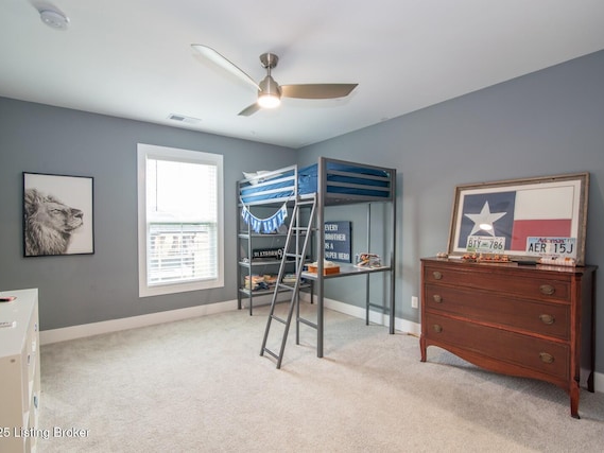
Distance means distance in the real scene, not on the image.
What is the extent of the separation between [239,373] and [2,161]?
3132 millimetres

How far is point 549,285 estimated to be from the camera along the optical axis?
6.70 feet

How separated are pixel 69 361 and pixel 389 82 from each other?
3.90m

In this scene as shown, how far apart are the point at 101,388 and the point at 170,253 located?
1.92m

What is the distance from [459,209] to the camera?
10.0 feet

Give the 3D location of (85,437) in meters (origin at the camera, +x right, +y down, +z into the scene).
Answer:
(-1.30, 1.27, 1.89)

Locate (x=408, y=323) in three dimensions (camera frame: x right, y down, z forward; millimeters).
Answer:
(1235, 1120, 3546)

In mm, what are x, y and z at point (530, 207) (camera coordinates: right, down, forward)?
(1961, -164, 2596)

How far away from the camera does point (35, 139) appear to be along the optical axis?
330 cm

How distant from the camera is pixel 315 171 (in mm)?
3087

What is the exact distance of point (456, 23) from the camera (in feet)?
6.43

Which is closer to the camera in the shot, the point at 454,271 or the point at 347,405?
the point at 347,405

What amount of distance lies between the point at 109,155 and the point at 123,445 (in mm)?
3076

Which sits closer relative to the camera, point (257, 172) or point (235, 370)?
point (235, 370)

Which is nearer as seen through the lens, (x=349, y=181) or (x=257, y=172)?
(x=349, y=181)

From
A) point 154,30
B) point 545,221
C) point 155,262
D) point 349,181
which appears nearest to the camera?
point 154,30

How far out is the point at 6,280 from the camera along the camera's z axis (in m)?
3.18

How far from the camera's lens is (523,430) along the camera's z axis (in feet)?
6.11

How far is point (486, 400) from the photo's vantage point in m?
2.18

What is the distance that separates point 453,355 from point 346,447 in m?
1.68

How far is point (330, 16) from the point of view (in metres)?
1.92

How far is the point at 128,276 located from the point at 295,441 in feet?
9.72

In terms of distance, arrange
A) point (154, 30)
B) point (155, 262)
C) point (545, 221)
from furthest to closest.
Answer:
point (155, 262) > point (545, 221) > point (154, 30)
